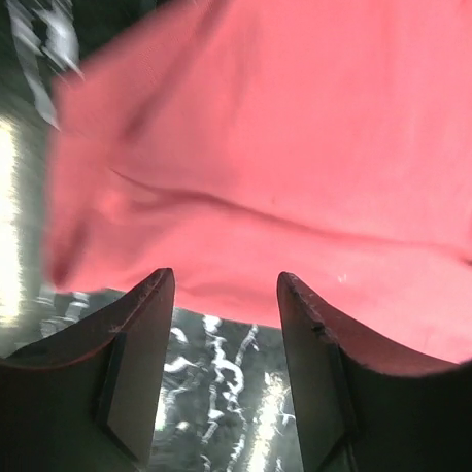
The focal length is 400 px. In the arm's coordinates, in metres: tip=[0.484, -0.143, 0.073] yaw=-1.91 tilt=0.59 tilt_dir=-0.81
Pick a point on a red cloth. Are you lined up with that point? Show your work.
Red cloth: pixel (346, 132)
Going straight down, the gripper lands at: (195, 232)
Error right in the image ~ 0.072 m
Error up in the image ~ 0.048 m
Image right, in the arm's axes = (cos(yaw), sin(yaw)) = (cos(-1.91), sin(-1.91)) = (-0.333, -0.943)
Image up, in the arm's axes = (-sin(yaw), cos(yaw)) = (0.943, -0.333)
Move = error right * image right + error up * image up = 0.072 * (-0.333, -0.943) + 0.048 * (0.943, -0.333) = (0.021, -0.084) m
New position = tip + move = (0.484, -0.143) + (0.021, -0.084) = (0.505, -0.227) m
Distance to move = sqrt(0.021**2 + (-0.084)**2) = 0.087 m
Lined up (within 0.02 m)? 0.087 >= 0.02, so no
